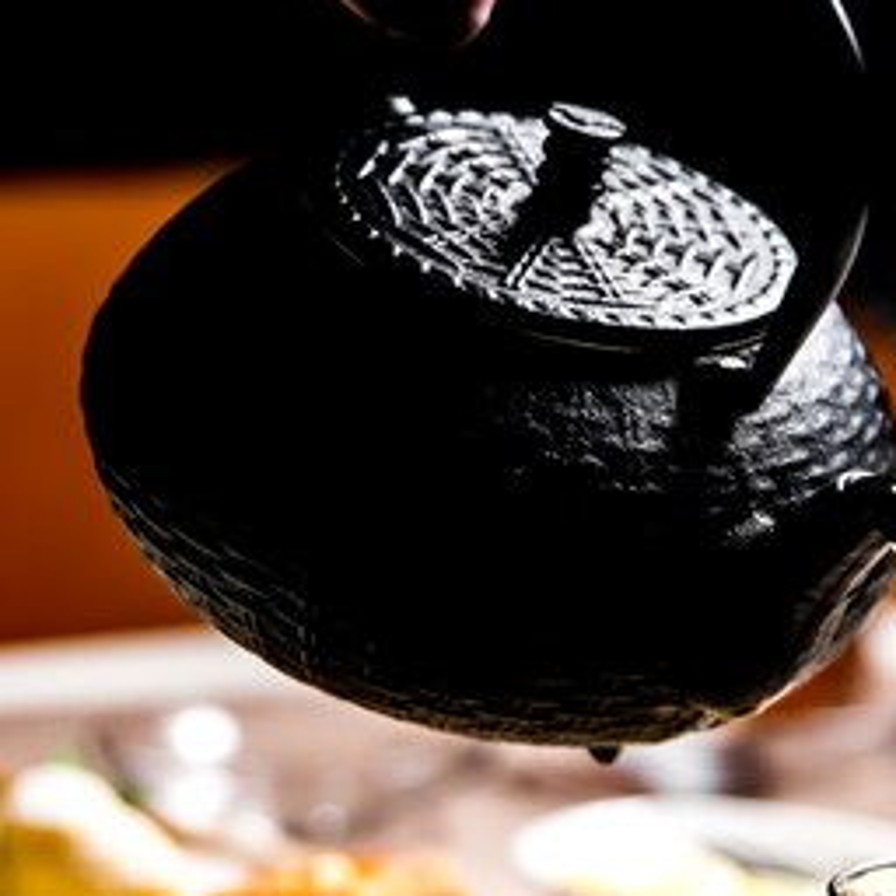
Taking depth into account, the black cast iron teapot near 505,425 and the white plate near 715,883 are 349 millimetres apart.
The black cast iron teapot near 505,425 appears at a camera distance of 754 millimetres.
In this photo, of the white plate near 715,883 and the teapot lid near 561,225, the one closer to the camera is the teapot lid.
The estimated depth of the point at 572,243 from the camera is 778 millimetres.
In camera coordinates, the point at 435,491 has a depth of 752 millimetres.
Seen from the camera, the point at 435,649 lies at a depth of 760 millimetres.
